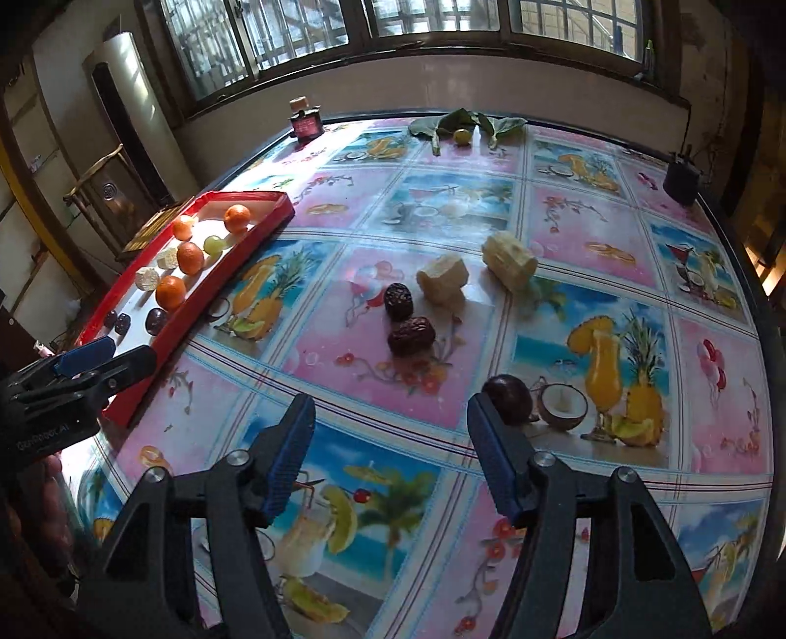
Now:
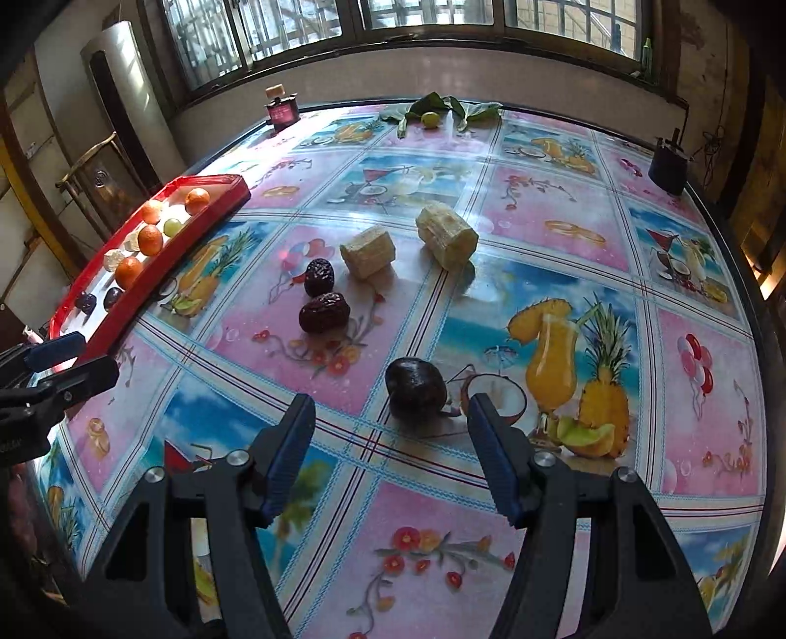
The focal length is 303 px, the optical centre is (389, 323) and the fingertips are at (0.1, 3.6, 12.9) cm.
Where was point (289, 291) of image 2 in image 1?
[366, 314]
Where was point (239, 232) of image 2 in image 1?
[292, 252]
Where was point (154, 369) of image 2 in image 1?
[220, 395]
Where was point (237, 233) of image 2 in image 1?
[290, 252]
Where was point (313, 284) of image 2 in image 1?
[396, 309]
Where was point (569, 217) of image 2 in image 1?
[603, 238]
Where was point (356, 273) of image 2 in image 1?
[433, 297]
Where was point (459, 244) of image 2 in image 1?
[525, 271]
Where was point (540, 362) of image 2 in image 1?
[595, 371]
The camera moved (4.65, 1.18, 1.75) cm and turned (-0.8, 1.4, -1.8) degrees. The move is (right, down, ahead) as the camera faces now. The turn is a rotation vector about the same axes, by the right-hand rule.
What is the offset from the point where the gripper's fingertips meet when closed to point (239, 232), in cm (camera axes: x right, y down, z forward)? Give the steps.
Match in image 1: (292, 252)
Lens distortion: too large to triangulate
Depth by eye: about 25.7 cm
Right of the camera: about -14.5 cm
Down from the camera: about -8.8 cm
Offset = (right, down, depth) - fingertips = (-14.5, -8.8, 25.7) - (0.1, 3.6, 12.9) = (-14.6, -12.4, 12.8) cm
Between the fingers? no
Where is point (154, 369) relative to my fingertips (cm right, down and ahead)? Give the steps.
Match in image 1: (220, 395)
Lens distortion: too large to triangulate
Depth by eye: about 17.7 cm
Right of the camera: about -18.0 cm
Down from the camera: about 3.5 cm
Offset = (right, down, depth) - fingertips = (-18.0, 3.5, 17.7) - (0.1, 3.6, 12.9) = (-18.1, -0.1, 4.8) cm
Between the fingers? no
